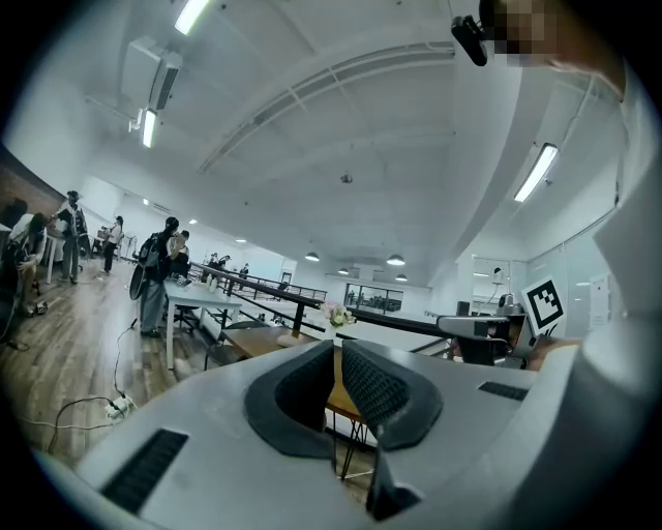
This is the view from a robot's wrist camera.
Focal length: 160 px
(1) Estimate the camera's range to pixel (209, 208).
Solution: 3.42 metres
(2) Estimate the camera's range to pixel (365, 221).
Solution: 4.51 metres
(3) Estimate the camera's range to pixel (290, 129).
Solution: 2.10 metres
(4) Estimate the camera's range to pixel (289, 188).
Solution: 3.74 metres
